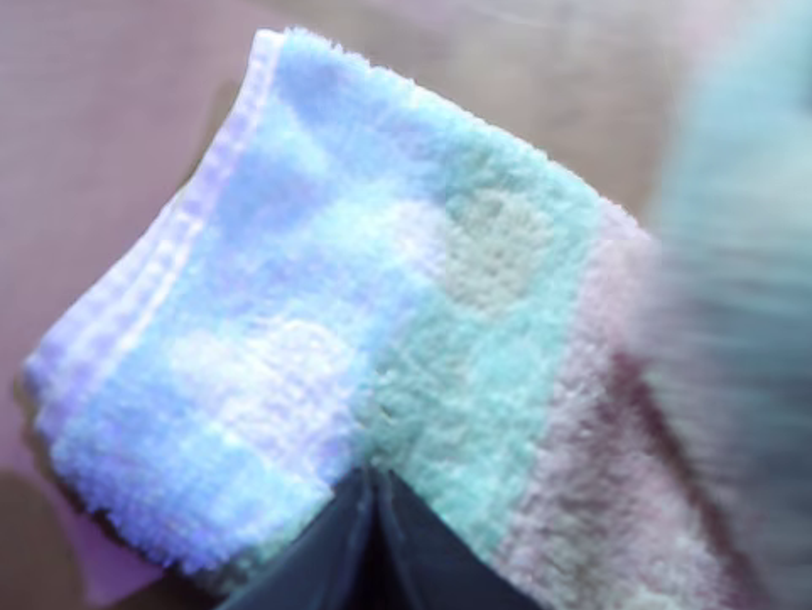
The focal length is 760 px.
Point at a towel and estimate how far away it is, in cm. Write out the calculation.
Position in the image: (377, 279)
Edge pixels: (137, 243), (748, 572)
Size in the image = sqrt((748 - 137)**2 + (572 - 243)**2) = 694 px
Real size ~ 13.5 cm
Distance from the camera = focal length * real size / size in the image = 760 * 13.5 / 694 = 14.8 cm
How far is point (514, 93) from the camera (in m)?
0.185
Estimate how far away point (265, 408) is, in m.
0.128
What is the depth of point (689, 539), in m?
0.150
